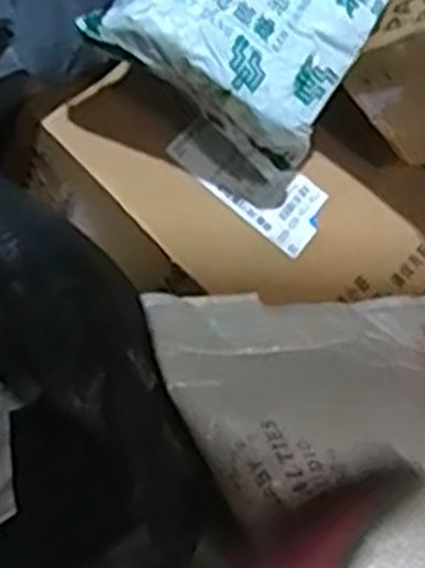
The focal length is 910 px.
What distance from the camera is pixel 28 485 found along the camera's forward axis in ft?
1.872

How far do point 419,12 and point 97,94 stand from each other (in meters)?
0.244

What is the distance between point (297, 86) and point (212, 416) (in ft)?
0.729

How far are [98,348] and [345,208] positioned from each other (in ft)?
0.845

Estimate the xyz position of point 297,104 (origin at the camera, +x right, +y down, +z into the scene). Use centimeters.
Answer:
(5.7, -12.0, 60.0)

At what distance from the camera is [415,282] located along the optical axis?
71.4 cm

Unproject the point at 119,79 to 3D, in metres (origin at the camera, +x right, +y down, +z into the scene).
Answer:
(-0.071, -0.157, 0.701)

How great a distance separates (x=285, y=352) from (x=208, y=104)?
0.579ft

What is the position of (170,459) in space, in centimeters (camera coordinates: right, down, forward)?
(-2.5, 10.6, 55.8)

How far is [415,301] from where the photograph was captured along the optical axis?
26.86 inches

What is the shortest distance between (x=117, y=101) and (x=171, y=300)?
165 millimetres

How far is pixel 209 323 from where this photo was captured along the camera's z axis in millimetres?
619

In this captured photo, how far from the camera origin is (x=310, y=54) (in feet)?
1.948

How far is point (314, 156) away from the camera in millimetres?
740

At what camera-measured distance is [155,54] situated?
572mm

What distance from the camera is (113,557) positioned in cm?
61.1

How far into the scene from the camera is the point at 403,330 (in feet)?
2.172
